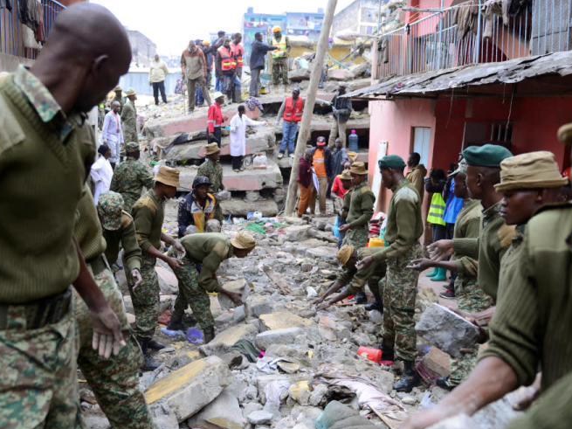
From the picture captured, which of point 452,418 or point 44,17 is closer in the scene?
point 452,418

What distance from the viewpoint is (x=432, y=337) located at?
5098mm

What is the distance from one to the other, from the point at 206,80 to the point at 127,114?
4.84 meters

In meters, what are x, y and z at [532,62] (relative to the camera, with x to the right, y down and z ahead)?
(2.50, -1.55, 6.09)

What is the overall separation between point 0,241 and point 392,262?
4.56 metres

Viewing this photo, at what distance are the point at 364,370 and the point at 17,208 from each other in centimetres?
457

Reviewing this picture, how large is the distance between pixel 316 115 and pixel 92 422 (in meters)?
16.1

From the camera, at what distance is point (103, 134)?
501 inches

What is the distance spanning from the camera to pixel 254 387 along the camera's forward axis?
5.06 m

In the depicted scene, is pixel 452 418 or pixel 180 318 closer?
pixel 452 418

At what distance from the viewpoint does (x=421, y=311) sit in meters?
7.38

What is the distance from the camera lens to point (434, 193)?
928 cm

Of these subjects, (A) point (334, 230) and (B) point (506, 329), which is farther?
(A) point (334, 230)

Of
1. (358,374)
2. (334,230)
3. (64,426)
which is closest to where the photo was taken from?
(64,426)

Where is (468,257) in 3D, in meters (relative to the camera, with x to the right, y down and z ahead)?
(1.51, 0.36, 4.91)

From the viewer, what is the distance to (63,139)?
1.75 m

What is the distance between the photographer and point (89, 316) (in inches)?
103

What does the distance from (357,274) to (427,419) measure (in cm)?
554

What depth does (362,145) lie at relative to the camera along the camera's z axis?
19081mm

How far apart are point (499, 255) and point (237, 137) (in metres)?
12.0

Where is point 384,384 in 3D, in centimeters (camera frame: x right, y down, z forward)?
(92, 159, 544)

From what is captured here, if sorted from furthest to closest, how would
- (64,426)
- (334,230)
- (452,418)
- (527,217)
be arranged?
1. (334,230)
2. (527,217)
3. (64,426)
4. (452,418)

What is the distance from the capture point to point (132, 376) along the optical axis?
2893 millimetres
